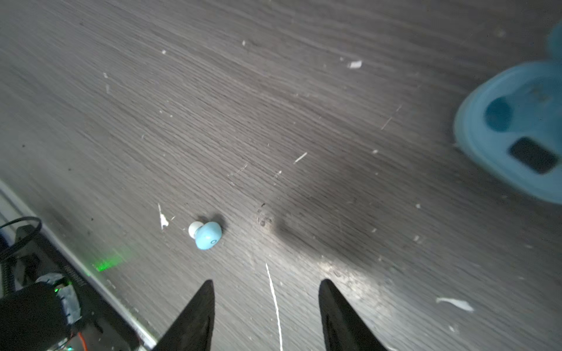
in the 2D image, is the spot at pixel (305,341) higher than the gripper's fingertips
No.
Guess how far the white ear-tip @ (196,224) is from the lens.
It's 0.147 meters away.
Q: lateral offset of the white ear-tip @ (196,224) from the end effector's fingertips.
For the white ear-tip @ (196,224): 0.057 meters left.
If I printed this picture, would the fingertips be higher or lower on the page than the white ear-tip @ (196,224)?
In the picture, the fingertips appear lower than the white ear-tip @ (196,224).
